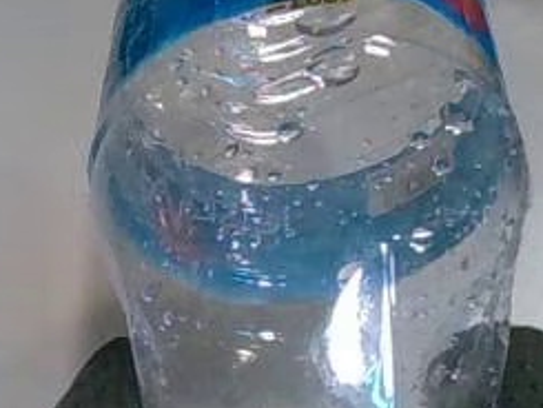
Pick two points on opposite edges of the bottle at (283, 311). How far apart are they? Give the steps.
Physical size ≈ 3.5 cm
Endpoints: (127, 311), (506, 311)
Size in the image = 506 - 127 = 379 px
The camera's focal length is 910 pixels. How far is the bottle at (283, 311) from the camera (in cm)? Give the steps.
Depth = focal length · physical size / size in the image = 910 · 3.5 / 379 = 8.4 cm
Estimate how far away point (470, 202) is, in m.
0.084
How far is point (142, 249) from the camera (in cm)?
8.6
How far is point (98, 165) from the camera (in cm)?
9.4
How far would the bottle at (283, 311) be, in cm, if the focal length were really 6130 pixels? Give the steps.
Depth = focal length · physical size / size in the image = 6130 · 3.5 / 379 = 56.6 cm
